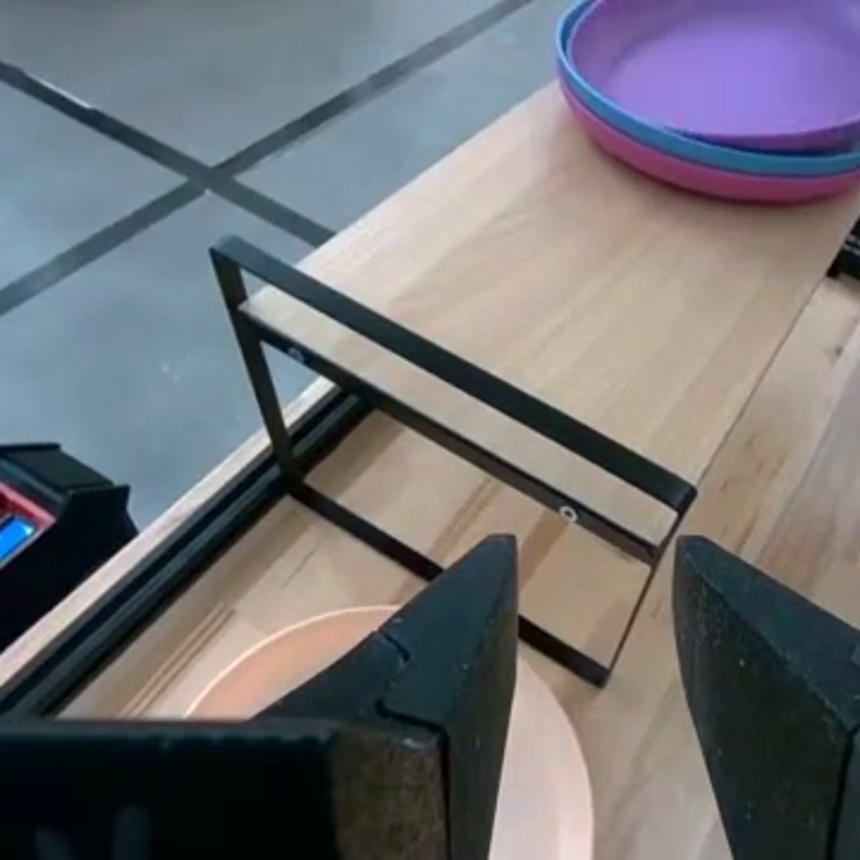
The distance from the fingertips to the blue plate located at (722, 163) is 30.7 centimetres.
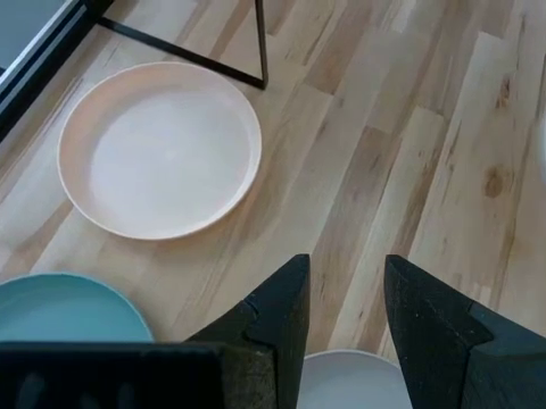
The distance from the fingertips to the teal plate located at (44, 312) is 32.2 centimetres.
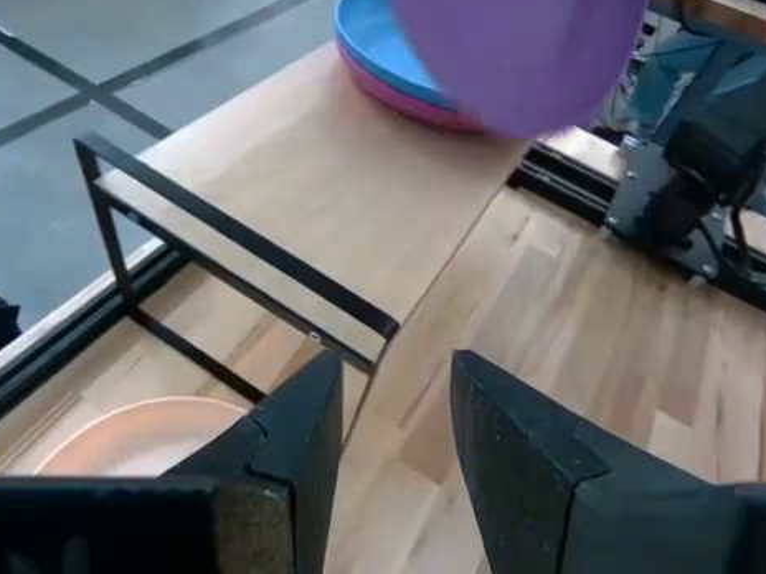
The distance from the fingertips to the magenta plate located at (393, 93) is 31.7 centimetres.
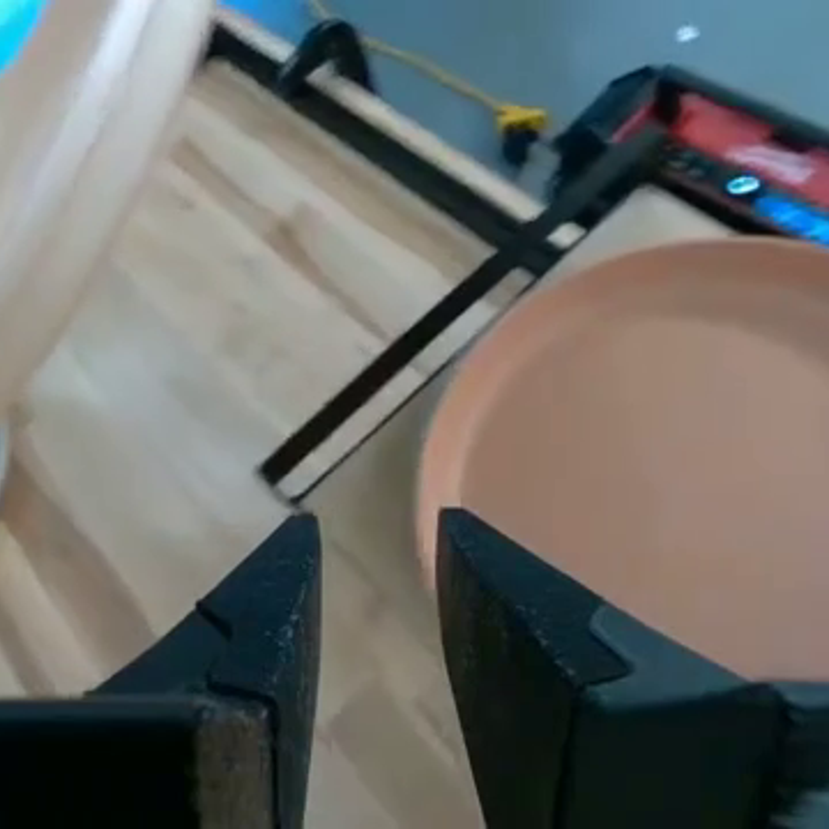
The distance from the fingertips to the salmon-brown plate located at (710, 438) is 20.4 centimetres.
